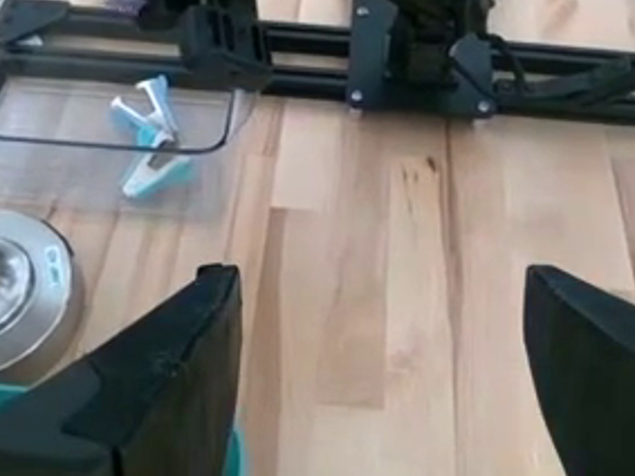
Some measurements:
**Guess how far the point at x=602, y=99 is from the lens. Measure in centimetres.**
60.6

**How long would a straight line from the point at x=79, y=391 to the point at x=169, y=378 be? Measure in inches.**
0.3

